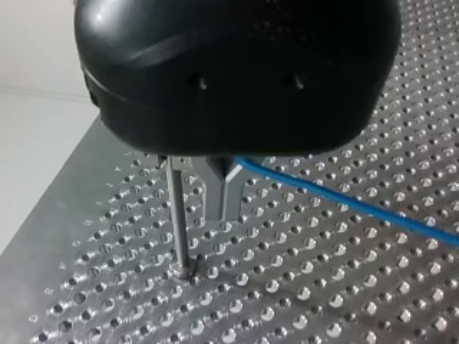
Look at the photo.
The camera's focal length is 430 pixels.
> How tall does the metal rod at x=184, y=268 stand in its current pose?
9.4cm
